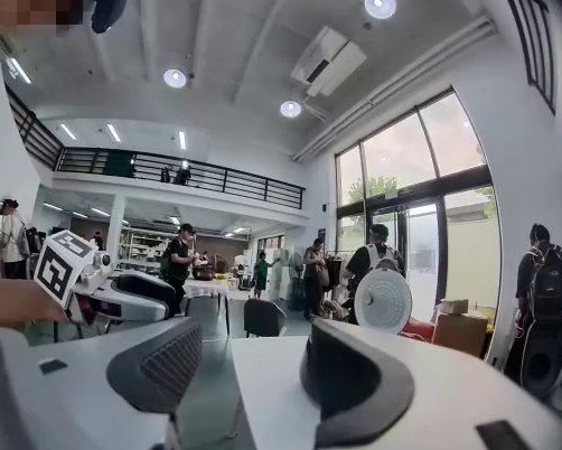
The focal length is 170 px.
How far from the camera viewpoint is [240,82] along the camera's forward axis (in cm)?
374.3

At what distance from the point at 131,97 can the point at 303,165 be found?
6.015 m

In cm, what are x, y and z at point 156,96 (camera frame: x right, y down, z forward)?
(-355.0, -399.1, 357.0)

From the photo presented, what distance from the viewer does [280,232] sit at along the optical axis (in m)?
6.471

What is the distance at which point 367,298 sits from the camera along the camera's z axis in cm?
64.5

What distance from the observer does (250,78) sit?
3677 millimetres

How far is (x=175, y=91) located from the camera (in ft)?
12.343

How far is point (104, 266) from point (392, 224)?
4.000 m

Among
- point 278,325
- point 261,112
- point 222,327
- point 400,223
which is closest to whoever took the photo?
point 278,325

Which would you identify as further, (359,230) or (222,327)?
(359,230)

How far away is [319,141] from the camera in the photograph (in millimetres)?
4701

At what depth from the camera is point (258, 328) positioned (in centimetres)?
149.9

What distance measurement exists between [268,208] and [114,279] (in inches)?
177.44

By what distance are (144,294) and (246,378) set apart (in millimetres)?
542

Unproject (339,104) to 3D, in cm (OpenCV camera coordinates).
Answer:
(167.8, -325.1, 408.3)

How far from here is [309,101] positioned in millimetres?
4150

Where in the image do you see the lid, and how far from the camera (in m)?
(384, 299), 0.575 m

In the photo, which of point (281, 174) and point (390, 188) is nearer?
point (390, 188)
